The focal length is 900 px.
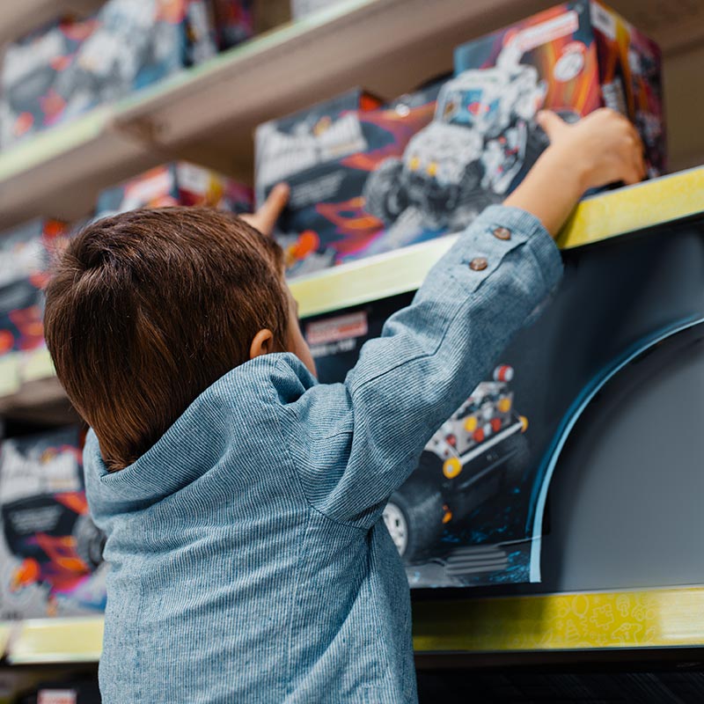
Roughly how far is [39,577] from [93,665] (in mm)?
183

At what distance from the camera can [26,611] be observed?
121cm

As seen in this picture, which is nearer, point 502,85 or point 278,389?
point 278,389

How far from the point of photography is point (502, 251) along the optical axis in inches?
27.6

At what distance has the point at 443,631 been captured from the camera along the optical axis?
768 millimetres

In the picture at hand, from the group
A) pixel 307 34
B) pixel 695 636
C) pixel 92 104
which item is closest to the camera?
pixel 695 636

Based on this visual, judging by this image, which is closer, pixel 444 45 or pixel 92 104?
pixel 444 45

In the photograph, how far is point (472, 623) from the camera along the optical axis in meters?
0.75

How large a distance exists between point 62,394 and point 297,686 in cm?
87

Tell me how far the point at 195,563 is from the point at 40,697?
0.64 m

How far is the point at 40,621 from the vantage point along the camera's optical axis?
1099 millimetres

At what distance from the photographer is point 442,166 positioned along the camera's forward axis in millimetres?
909

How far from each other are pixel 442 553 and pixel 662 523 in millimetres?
202

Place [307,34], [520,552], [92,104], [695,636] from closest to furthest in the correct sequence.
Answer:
[695,636] → [520,552] → [307,34] → [92,104]

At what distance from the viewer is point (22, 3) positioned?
64.4 inches

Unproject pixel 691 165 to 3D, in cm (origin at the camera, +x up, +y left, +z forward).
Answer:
(24, -43, 114)

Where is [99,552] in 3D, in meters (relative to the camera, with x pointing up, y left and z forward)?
(-0.26, 0.32, 1.15)

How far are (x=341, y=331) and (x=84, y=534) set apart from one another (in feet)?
1.62

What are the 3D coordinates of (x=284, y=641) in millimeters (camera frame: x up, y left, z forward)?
(-195, 45, 605)

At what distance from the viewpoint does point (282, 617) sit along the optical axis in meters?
0.61

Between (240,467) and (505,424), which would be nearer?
(240,467)

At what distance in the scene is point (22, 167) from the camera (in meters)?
1.41

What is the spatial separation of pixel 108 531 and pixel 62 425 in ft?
2.70
